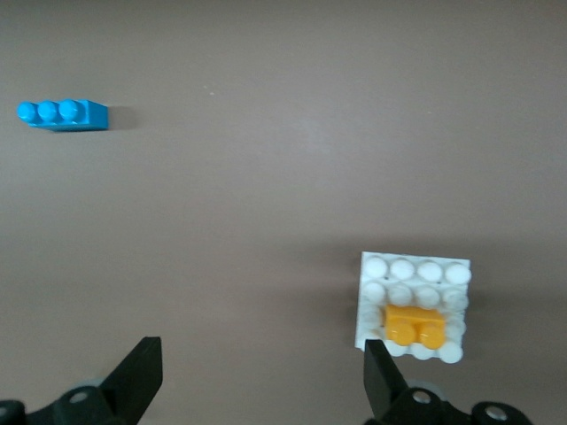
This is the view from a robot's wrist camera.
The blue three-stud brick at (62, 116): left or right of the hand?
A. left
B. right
A.
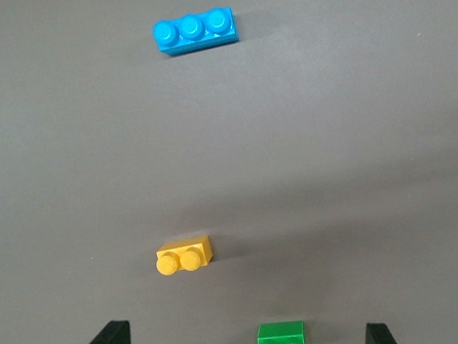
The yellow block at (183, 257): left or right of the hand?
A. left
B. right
A.
